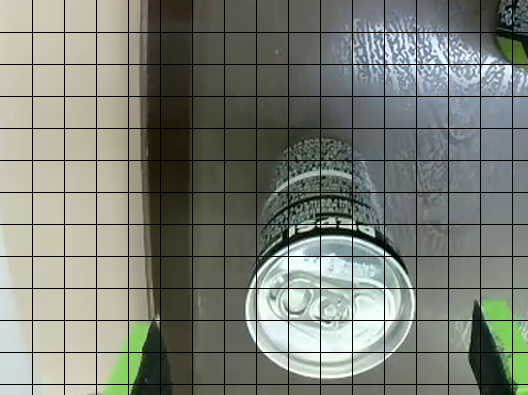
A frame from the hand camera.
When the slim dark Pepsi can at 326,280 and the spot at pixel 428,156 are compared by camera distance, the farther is the spot at pixel 428,156.
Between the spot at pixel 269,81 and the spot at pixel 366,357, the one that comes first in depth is the spot at pixel 366,357.
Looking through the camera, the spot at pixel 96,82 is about 10.6 in away.
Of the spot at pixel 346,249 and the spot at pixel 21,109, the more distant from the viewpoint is the spot at pixel 21,109.
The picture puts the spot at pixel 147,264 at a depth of 10.8 in.
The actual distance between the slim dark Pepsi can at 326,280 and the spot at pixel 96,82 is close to 6.6 in.
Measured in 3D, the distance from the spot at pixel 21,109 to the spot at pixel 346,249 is 7.9 in.
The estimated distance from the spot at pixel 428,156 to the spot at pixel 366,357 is 5.2 in.
